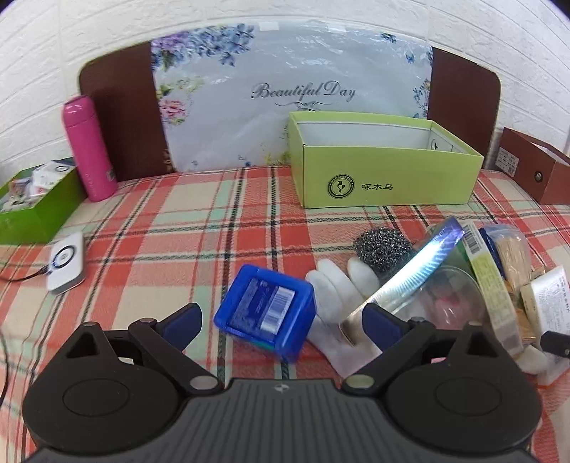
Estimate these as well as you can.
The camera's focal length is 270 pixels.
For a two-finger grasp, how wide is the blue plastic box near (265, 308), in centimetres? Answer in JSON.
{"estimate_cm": 6.6}
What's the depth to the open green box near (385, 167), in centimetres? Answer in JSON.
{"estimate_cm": 30.6}
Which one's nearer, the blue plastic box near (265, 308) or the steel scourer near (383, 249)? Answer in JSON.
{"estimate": "blue plastic box"}
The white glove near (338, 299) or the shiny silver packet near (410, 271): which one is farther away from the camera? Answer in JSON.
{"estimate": "white glove"}
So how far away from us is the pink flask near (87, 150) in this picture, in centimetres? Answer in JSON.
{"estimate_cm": 34.6}
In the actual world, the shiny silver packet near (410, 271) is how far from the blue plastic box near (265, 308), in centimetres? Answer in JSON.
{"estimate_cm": 11.4}
